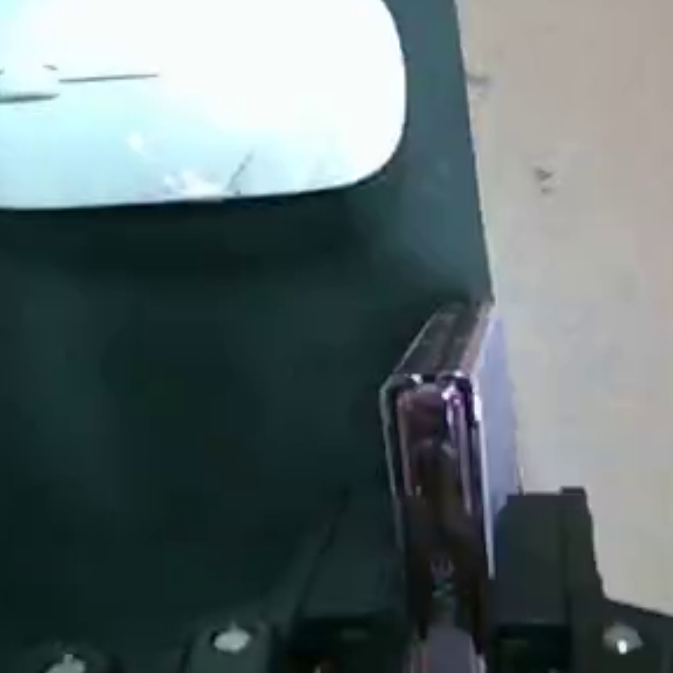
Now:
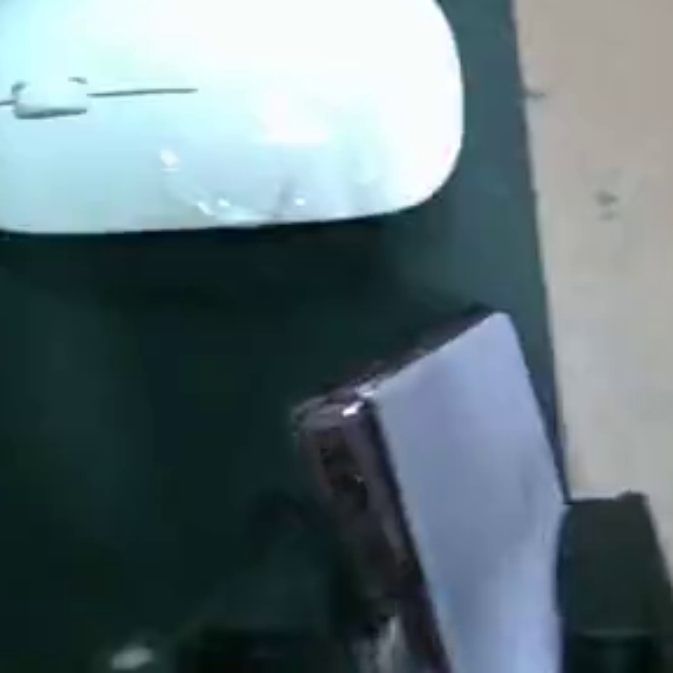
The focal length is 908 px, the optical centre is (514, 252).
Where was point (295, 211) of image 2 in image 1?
[256, 186]
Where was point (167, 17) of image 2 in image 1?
[133, 10]
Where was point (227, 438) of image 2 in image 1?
[195, 397]
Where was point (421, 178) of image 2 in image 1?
[370, 157]
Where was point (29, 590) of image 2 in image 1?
[13, 538]
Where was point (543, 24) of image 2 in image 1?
[483, 15]
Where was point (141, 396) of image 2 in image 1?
[115, 359]
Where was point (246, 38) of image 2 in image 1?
[206, 28]
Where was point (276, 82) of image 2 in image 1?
[234, 68]
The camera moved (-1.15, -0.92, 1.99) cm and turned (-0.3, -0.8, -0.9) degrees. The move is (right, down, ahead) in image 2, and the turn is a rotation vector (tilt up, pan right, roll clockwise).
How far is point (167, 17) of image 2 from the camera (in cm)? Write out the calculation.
In image 1: (133, 10)
Lens distortion: small
With the camera's turn undone = (133, 10) rotated by (0.3, 0.8, 0.9) degrees = (151, 0)
Disparity in y = 0 − 17 = -17 px
Pixels from centre = 0 − 252 = -252 px
Depth = (focal length × move down − pixels from centre × move ahead) ÷ disparity = (908 × (-0.92) − (-252) × 1.99) ÷ (-17) = (-835.36 − (-501.48)) ÷ (-17) = -333.88 ÷ (-17) = 19.6 cm
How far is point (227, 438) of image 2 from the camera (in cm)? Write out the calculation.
In image 1: (195, 397)
Lens distortion: small
With the camera's turn undone = (195, 397) rotated by (0.3, 0.8, 0.9) degrees = (207, 387)
Disparity in y = 387 − 438 = -51 px
Pixels from centre = 387 − 252 = 135 px
Depth = (focal length × move down − pixels from centre × move ahead) ÷ disparity = (908 × (-0.92) − 135 × 1.99) ÷ (-51) = (-835.36 − 268.65) ÷ (-51) = -1104.01 ÷ (-51) = 21.6 cm
